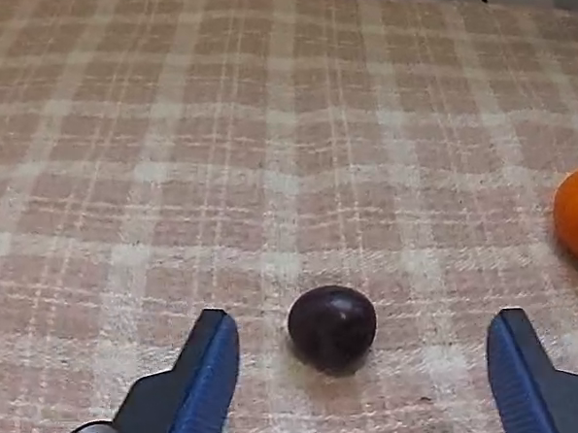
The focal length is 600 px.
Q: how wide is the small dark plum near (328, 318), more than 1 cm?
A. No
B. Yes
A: B
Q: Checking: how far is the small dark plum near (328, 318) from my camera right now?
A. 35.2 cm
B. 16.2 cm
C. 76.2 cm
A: B
